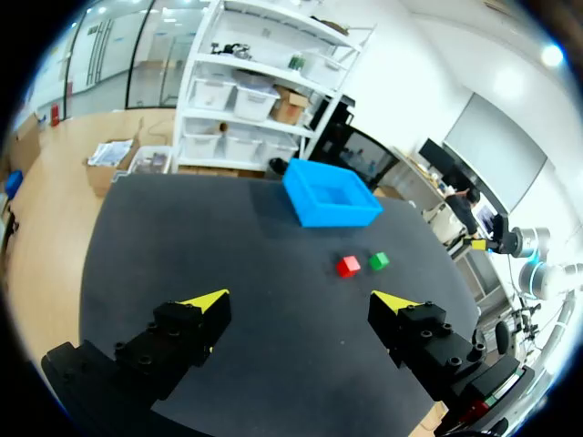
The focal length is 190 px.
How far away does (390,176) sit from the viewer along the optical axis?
2950mm

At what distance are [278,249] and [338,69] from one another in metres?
1.447

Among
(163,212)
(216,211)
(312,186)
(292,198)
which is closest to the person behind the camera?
(163,212)

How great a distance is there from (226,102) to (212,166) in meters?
0.533

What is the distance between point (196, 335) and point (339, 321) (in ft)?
0.907

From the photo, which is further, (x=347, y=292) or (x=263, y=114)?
(x=263, y=114)

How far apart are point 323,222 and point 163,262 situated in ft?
1.084

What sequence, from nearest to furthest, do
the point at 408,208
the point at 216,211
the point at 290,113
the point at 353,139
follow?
1. the point at 216,211
2. the point at 408,208
3. the point at 353,139
4. the point at 290,113

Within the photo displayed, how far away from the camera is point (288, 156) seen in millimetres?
1618

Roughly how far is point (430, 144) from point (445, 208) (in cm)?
142.5

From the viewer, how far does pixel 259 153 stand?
5.037ft

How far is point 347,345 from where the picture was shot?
0.859 feet

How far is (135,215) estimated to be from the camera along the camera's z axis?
23.8cm

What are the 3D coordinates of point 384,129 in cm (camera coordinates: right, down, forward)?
(113.5, -124.4, 217.2)

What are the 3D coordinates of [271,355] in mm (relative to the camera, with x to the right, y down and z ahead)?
(-37, 178, 212)

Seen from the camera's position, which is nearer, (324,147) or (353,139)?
(353,139)

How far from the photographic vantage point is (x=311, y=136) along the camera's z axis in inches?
59.43

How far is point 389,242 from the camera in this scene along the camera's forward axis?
526 mm

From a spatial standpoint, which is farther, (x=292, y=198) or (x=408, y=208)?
(x=408, y=208)

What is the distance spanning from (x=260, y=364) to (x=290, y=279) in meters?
0.149

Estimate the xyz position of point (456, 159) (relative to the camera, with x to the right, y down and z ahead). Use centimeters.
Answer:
(269.8, -108.6, 235.0)

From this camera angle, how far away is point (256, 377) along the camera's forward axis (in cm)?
18.2

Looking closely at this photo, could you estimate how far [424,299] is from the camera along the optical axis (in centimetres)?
42.0
